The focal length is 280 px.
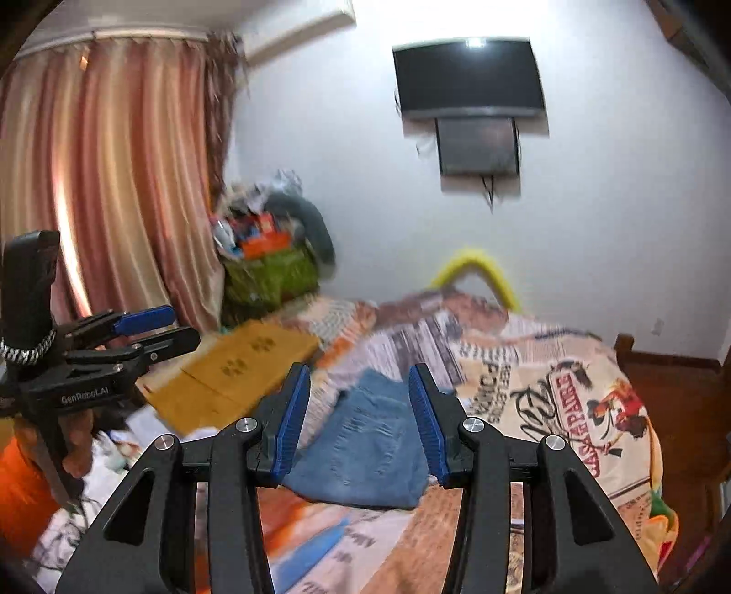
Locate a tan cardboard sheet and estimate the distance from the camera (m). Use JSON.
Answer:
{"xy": [237, 370], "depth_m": 0.766}

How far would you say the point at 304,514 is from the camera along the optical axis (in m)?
0.344

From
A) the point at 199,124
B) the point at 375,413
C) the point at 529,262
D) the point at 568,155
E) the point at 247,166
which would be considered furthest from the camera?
the point at 247,166

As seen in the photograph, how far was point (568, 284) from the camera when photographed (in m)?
1.196

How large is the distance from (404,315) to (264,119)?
1780 mm

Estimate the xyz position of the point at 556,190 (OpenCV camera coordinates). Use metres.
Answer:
(0.976, -0.553, 1.050)

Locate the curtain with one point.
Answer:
(105, 182)

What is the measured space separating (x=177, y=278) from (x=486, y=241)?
1785 millimetres

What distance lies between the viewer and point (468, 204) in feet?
4.318

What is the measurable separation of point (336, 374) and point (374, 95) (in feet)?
4.800

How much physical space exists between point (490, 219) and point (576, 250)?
502 millimetres

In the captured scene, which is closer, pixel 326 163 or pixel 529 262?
pixel 529 262

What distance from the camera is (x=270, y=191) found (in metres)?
1.618

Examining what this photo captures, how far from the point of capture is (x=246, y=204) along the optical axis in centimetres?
175.7

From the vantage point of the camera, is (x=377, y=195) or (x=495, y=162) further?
(x=377, y=195)

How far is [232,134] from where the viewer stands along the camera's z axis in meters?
1.803

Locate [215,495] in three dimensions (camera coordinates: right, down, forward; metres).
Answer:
(-0.035, 0.048, 0.052)

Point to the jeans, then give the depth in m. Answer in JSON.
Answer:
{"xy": [365, 448], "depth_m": 0.425}

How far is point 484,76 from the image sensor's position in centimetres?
92.1

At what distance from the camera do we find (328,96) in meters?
1.381
